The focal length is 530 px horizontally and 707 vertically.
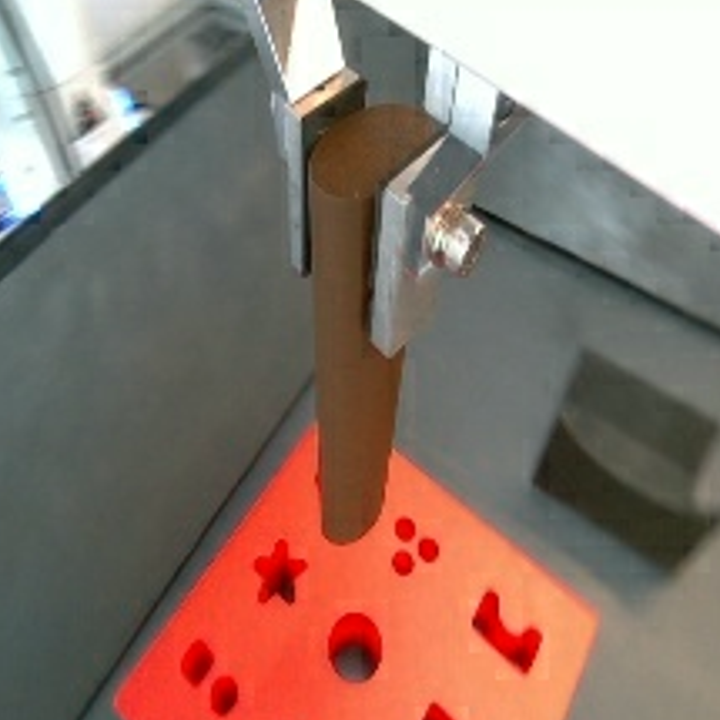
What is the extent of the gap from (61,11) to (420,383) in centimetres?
42.6

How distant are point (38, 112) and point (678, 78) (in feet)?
1.887

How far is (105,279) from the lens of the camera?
0.386 meters

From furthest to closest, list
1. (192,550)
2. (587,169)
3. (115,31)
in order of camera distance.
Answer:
(115,31) → (587,169) → (192,550)

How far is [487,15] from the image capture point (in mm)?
77

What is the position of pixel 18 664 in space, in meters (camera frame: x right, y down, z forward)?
(-0.231, 0.154, 0.330)

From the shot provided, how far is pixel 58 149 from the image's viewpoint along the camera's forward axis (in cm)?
51.1

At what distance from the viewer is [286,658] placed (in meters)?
0.336

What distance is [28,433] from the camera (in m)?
0.344

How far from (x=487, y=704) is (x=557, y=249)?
0.408 metres

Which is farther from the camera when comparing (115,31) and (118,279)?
(115,31)

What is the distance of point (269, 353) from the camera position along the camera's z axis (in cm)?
47.6

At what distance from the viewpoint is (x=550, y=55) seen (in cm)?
7.3

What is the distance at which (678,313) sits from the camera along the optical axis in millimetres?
566

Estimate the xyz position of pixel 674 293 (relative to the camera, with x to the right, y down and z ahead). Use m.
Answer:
(0.322, -0.051, 0.560)

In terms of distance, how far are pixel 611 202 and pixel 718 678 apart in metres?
0.357

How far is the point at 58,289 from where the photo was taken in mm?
364

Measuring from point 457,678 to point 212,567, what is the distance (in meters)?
0.175

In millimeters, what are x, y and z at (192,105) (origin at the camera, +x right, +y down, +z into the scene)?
(-144, -164, 447)

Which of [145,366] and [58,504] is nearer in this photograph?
[58,504]

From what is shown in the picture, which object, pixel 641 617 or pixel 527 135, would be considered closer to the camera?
pixel 641 617

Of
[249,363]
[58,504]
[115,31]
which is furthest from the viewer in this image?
[115,31]
